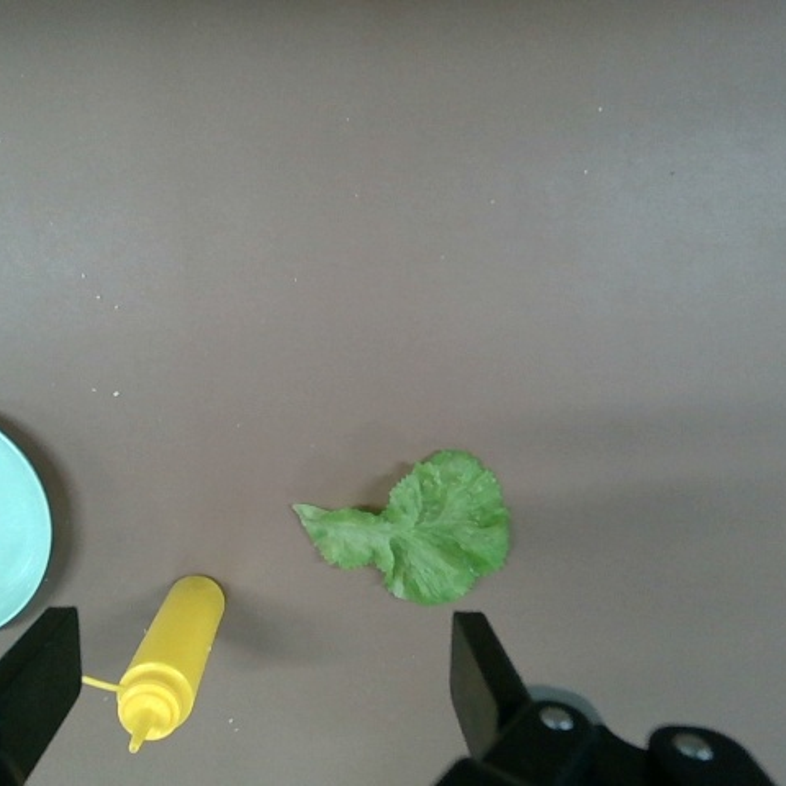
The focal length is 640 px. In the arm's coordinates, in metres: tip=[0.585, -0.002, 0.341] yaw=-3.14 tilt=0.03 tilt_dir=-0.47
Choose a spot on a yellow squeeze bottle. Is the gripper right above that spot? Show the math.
Yellow squeeze bottle: at (158, 686)
Where the gripper would land: (309, 427)
Offset right in the image: about -0.089 m
Offset up in the image: about -0.136 m
Image right, in the arm's axes = (cos(yaw), sin(yaw)) = (cos(-3.14), sin(-3.14)) = (-1.000, -0.002)
Image up, in the arm's axes = (-sin(yaw), cos(yaw)) = (0.002, -1.000)
Move = offset right * image right + offset up * image up = -0.089 * (-1.000, -0.002) + (-0.136) * (0.002, -1.000) = (0.089, 0.136) m
New position = tip + move = (0.585, -0.002) + (0.089, 0.136) = (0.674, 0.134) m
Distance to move = sqrt(0.089^2 + 0.136^2) = 0.163 m
Lined up (within 0.02 m)? 0.163 >= 0.02, so no
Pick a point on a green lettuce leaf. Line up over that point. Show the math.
Green lettuce leaf: at (438, 536)
Where the gripper would land: (309, 427)
Offset right in the image: about 0.102 m
Offset up in the image: about -0.088 m
Image right, in the arm's axes = (cos(yaw), sin(yaw)) = (cos(-3.14), sin(-3.14)) = (-1.000, -0.002)
Image up, in the arm's axes = (-sin(yaw), cos(yaw)) = (0.002, -1.000)
Move = offset right * image right + offset up * image up = 0.102 * (-1.000, -0.002) + (-0.088) * (0.002, -1.000) = (-0.102, 0.088) m
New position = tip + move = (0.585, -0.002) + (-0.102, 0.088) = (0.483, 0.086) m
Distance to move = sqrt((-0.102)^2 + 0.088^2) = 0.135 m
Lined up before the move (within 0.02 m)? 0.135 >= 0.02, so no
